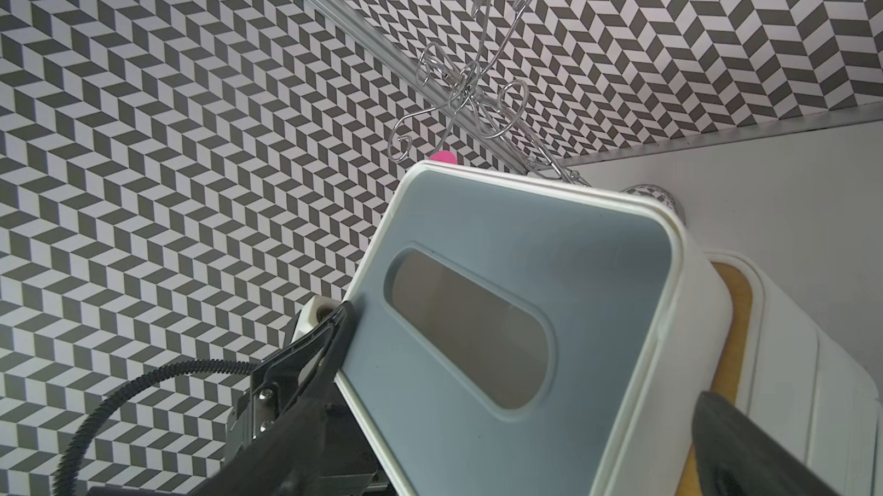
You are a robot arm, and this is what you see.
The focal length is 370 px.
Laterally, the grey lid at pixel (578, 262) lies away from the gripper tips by 32 millimetres right.
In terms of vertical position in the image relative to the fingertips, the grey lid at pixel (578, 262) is further up.
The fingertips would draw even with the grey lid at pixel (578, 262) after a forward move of 51 millimetres.
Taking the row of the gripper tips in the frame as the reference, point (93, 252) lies above it.
